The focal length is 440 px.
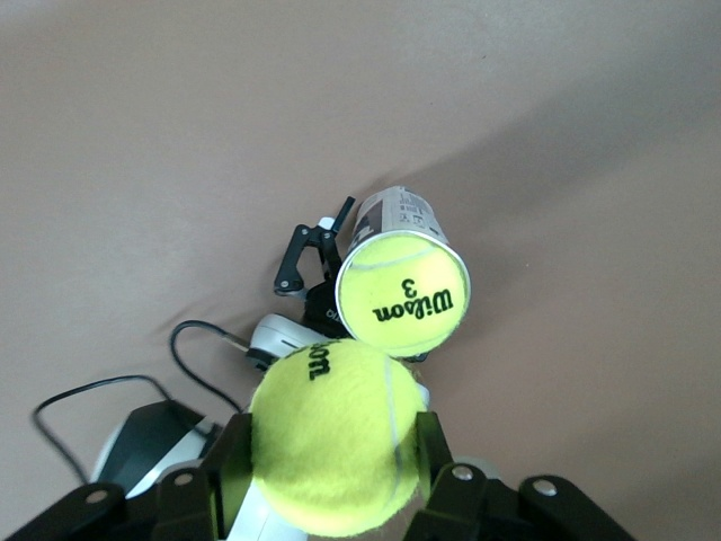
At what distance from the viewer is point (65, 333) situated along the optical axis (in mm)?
499

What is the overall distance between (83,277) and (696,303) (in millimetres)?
659

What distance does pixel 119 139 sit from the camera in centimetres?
42.4

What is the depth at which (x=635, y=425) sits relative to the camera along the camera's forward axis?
50.5 cm

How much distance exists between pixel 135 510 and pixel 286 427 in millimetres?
47

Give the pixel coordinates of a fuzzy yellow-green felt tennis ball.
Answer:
(335, 435)

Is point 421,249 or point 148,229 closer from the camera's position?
point 421,249

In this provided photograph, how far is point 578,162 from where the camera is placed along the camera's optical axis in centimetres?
41.4

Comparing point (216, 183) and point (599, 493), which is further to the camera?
point (599, 493)

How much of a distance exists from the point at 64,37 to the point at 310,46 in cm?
22.7

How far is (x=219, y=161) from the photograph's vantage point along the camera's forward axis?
1.401ft

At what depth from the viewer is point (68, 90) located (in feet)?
1.35

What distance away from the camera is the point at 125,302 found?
1.583 ft

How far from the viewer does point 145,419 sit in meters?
0.36

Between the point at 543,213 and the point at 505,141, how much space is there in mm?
82

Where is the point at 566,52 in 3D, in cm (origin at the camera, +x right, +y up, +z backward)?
(18.0, 19.6, -38.4)

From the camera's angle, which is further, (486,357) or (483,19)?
(486,357)

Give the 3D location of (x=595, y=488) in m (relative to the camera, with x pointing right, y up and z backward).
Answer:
(0.289, -0.269, -0.537)
